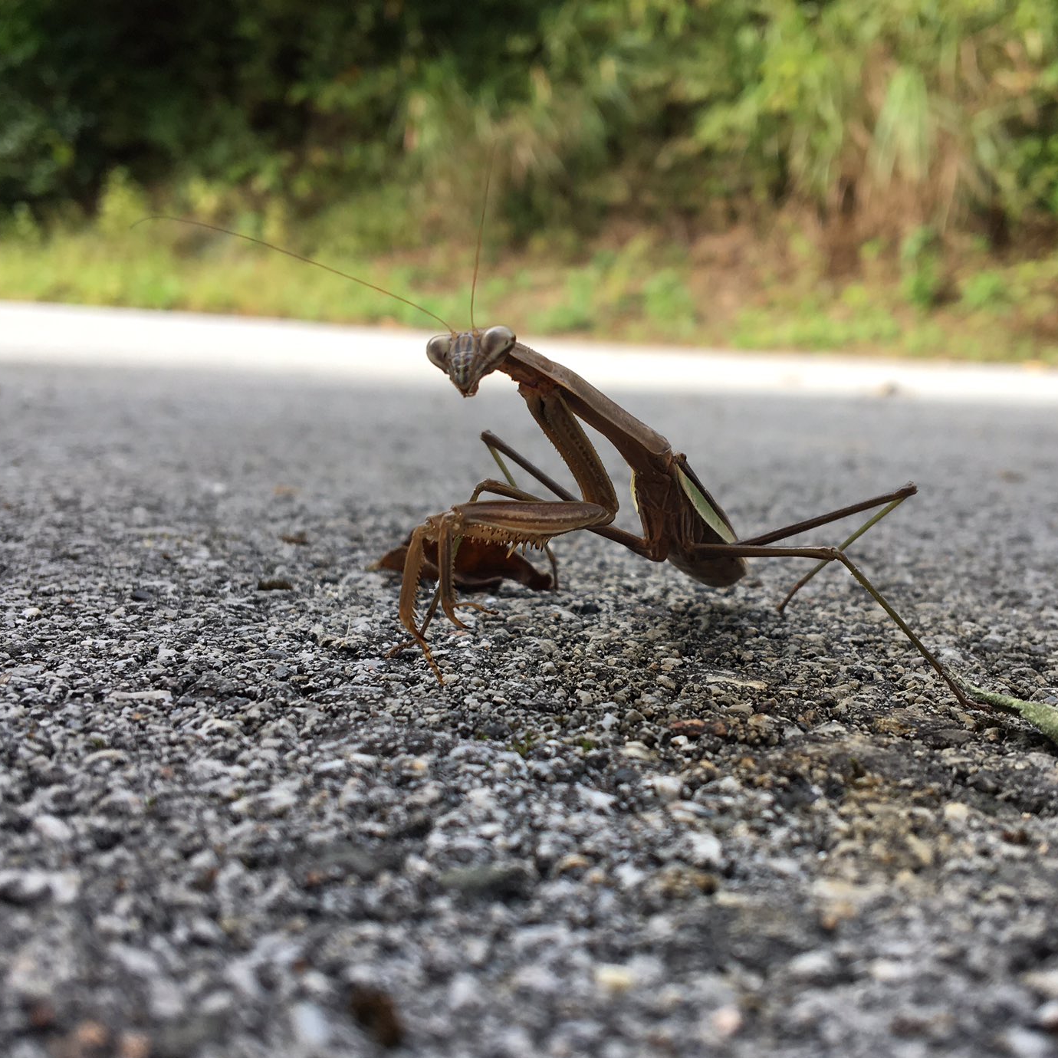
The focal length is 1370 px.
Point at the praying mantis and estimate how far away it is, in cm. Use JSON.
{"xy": [593, 501], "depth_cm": 17.1}
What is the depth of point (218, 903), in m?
0.113
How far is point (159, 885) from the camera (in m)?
0.115
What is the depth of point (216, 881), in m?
0.116
